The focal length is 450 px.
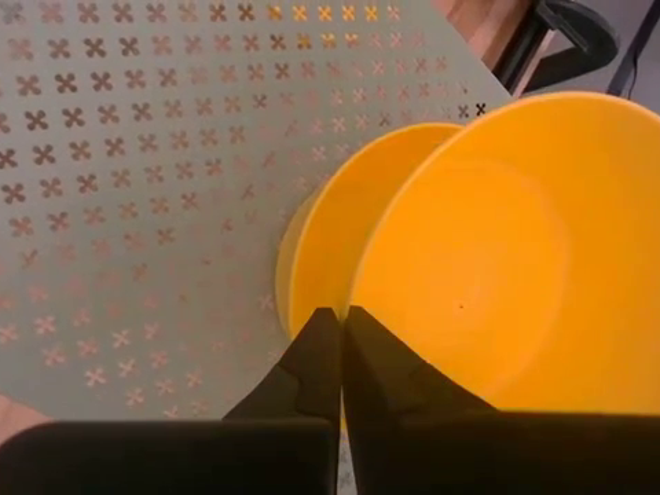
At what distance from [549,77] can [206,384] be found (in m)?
0.483

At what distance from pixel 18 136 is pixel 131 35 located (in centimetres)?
5.2

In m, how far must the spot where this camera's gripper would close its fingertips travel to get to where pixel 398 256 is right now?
0.040

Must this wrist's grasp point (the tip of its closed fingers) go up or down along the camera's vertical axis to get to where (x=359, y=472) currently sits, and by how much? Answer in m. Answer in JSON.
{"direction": "down", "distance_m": 0.023}

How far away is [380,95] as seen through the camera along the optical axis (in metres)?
0.200

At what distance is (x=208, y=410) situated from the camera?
173 mm

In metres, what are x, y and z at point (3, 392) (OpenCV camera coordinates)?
(-0.109, 0.049, 0.139)

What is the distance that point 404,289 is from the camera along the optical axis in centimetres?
14.4

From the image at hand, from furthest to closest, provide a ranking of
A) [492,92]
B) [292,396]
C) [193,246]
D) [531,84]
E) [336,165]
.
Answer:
[531,84], [492,92], [336,165], [193,246], [292,396]

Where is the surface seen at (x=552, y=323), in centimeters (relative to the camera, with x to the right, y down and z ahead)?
(7.7, 2.7, 16.2)

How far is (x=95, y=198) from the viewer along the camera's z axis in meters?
0.150

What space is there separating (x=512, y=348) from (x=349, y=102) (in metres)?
0.117

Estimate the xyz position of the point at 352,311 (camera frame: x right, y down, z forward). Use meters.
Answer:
(0.005, 0.014, 0.100)

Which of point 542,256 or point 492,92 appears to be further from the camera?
point 492,92

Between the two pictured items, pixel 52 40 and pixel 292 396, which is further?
pixel 52 40

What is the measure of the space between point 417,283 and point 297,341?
0.072 metres

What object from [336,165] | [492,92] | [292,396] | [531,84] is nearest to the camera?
[292,396]

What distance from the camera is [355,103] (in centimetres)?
19.5

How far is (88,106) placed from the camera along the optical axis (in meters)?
0.147

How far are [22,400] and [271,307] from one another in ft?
0.308

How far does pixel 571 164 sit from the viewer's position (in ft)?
0.457

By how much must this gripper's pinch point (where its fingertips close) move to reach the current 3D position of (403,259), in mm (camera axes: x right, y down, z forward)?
(21, -15, 33)

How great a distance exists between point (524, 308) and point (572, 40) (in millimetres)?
393

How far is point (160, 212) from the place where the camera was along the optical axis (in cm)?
16.1

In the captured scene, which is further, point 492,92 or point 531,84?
point 531,84

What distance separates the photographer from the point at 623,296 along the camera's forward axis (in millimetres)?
152

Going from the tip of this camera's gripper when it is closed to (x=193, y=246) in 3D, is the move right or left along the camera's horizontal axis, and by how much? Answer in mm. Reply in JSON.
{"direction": "left", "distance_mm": 54}
